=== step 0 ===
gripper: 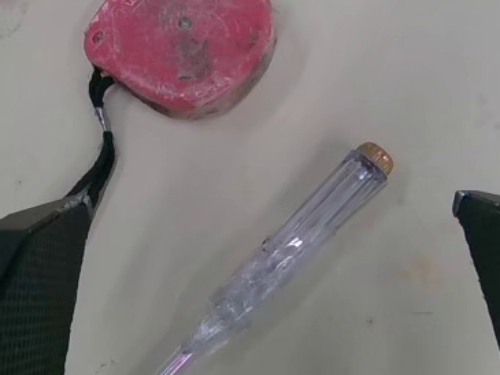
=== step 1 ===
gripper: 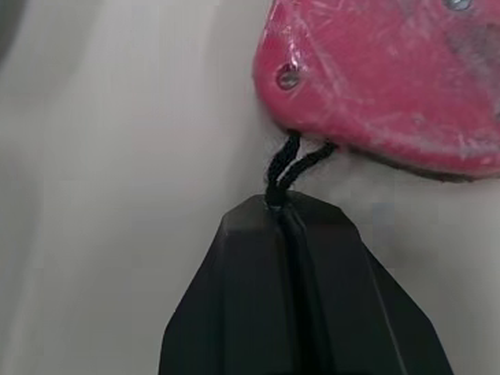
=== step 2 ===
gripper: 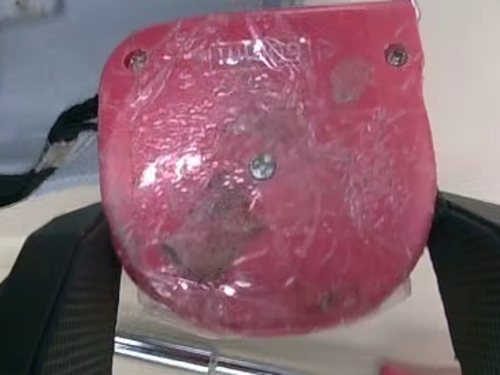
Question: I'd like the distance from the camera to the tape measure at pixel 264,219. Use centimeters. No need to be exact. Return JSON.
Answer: {"value_cm": 9}

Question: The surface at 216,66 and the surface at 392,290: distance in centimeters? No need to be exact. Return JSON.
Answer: {"value_cm": 5}

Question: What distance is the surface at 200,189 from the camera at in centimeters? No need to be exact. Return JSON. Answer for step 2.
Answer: {"value_cm": 9}

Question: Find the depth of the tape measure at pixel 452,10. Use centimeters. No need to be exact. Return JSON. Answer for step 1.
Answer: {"value_cm": 9}

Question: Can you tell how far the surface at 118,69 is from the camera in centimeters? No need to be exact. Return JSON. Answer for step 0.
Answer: {"value_cm": 18}

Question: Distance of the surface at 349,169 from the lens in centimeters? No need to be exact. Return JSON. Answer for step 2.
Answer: {"value_cm": 9}

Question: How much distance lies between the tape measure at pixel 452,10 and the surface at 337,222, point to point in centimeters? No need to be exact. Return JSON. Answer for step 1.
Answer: {"value_cm": 4}

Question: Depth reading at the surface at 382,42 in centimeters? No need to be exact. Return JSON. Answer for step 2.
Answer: {"value_cm": 9}

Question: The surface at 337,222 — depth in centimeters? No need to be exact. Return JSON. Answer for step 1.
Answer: {"value_cm": 8}

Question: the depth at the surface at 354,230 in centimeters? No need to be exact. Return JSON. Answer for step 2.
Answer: {"value_cm": 9}

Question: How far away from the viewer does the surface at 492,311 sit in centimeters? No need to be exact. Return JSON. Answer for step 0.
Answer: {"value_cm": 9}

